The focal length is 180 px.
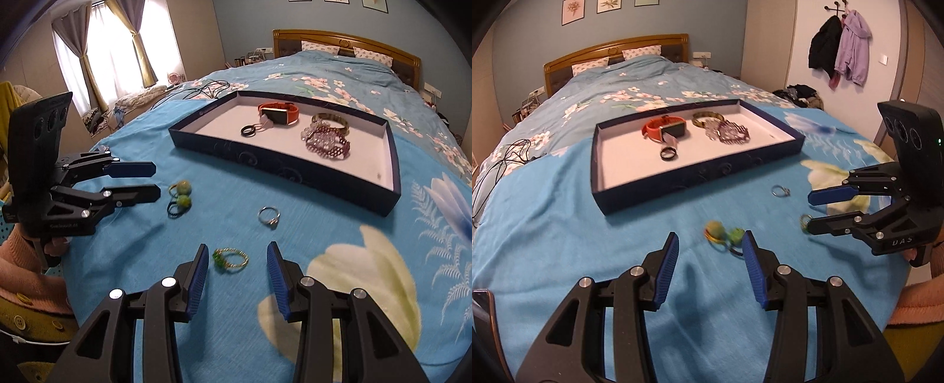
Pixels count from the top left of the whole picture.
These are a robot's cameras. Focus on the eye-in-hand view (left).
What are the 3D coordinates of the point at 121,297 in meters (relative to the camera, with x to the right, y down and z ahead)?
(-0.051, 0.042, 0.060)

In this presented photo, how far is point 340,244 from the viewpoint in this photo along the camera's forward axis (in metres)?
0.126

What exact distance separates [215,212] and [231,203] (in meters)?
0.018

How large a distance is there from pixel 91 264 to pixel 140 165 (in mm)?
127

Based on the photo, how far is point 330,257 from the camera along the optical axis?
0.121 metres

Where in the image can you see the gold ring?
(231,260)

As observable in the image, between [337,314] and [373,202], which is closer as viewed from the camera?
[337,314]

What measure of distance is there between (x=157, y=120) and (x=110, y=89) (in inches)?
88.10

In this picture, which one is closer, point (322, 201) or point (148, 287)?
point (148, 287)

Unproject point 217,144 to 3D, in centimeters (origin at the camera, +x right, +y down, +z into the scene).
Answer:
(-2.3, -6.9, 20.3)

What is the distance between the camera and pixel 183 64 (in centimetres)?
181.7

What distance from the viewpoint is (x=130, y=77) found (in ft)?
5.458

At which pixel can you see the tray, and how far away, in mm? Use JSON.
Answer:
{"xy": [283, 172], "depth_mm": 175}

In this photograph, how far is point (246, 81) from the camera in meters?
0.868

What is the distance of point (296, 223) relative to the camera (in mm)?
146

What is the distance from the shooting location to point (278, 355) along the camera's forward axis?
3.25 inches

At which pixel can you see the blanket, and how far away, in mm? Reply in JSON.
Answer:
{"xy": [206, 230], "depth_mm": 156}

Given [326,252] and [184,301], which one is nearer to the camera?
[184,301]

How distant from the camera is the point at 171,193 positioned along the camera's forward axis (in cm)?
19.4

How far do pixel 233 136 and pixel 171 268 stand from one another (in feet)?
0.646
